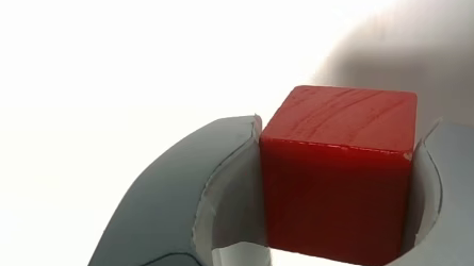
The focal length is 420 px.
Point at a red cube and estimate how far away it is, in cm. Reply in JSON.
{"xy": [339, 175], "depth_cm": 10.5}
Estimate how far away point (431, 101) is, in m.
0.196
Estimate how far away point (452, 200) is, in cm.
7.5
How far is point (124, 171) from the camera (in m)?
0.280
